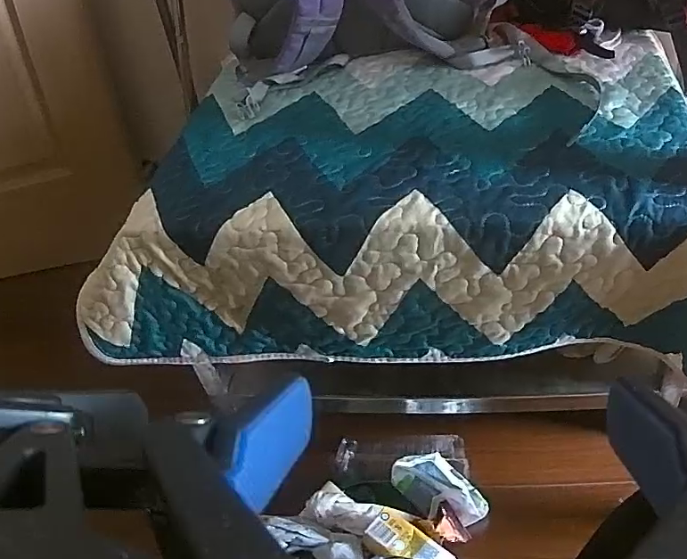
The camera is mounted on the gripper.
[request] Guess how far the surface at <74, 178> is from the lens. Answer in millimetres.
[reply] 1139 mm
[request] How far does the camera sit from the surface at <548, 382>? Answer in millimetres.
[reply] 754 mm
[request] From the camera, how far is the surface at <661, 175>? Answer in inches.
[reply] 22.3 in
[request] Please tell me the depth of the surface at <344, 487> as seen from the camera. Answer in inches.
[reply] 32.2 in
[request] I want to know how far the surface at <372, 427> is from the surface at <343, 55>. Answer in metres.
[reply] 0.487 m
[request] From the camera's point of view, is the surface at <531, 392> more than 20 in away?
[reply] yep
